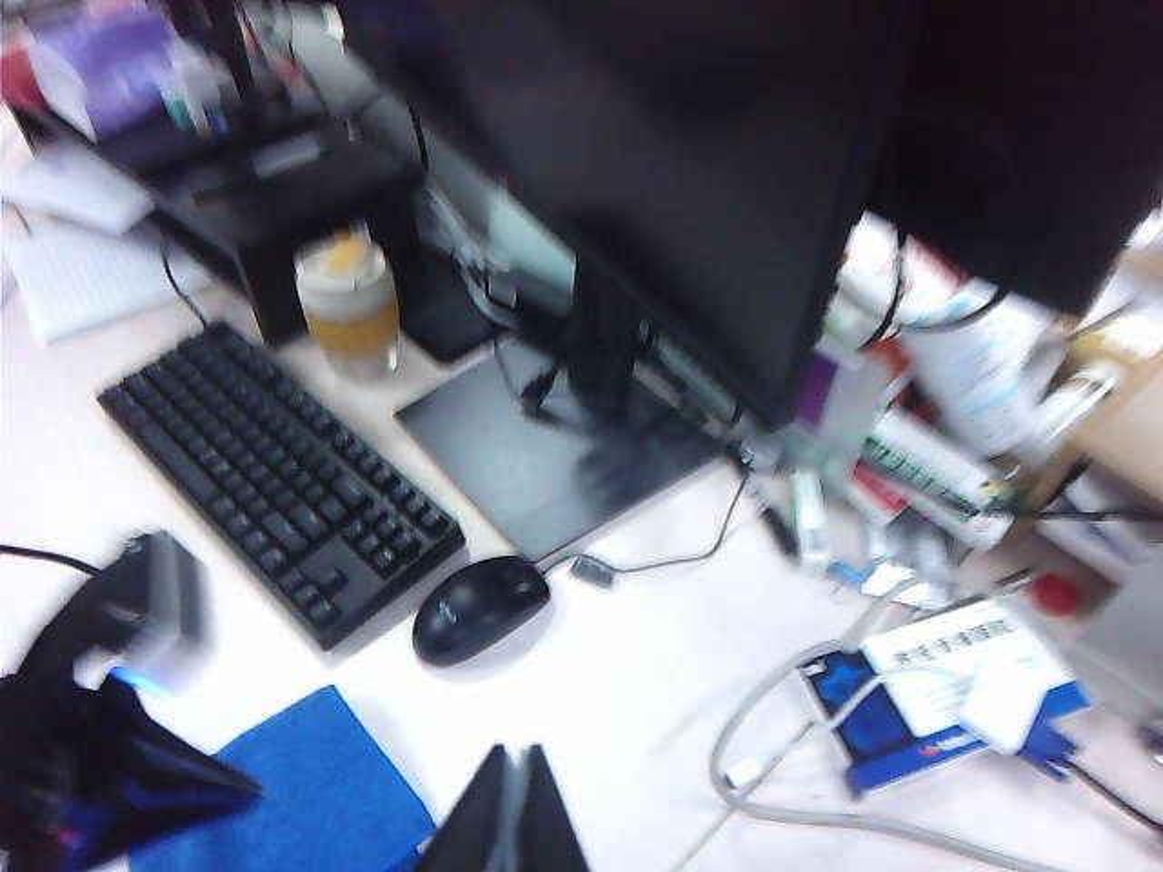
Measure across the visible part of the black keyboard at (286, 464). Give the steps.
Real size ≈ 13.1 cm
Endpoints: (216, 528), (336, 420)
Size in the image = √((336 - 216)² + (528 - 420)²) = 161 px
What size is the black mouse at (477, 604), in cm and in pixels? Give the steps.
Real size ≈ 10.7 cm
Endpoints: (415, 647), (534, 567)
Size in the image = √((534 - 415)² + (647 - 567)²) = 143 px
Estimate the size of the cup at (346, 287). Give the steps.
Real size ≈ 13.5 cm
Endpoints: (331, 237), (373, 376)
Size in the image = √((373 - 331)² + (376 - 237)²) = 145 px
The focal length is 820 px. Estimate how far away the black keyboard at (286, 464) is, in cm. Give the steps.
Depth = focal length × real size / size in the image = 820 × 13.1 / 161 = 66.7 cm
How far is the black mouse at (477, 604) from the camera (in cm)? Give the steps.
Depth = focal length × real size / size in the image = 820 × 10.7 / 143 = 61.4 cm
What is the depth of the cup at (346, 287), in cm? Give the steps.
Depth = focal length × real size / size in the image = 820 × 13.5 / 145 = 76.3 cm
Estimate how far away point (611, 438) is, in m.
0.765
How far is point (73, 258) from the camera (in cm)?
92.9
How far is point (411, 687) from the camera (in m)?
0.605
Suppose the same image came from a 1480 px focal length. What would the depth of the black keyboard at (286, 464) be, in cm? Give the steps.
Depth = focal length × real size / size in the image = 1480 × 13.1 / 161 = 120.4 cm
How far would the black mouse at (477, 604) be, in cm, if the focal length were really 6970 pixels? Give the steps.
Depth = focal length × real size / size in the image = 6970 × 10.7 / 143 = 521.5 cm
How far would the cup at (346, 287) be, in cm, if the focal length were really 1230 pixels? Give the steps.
Depth = focal length × real size / size in the image = 1230 × 13.5 / 145 = 114.5 cm
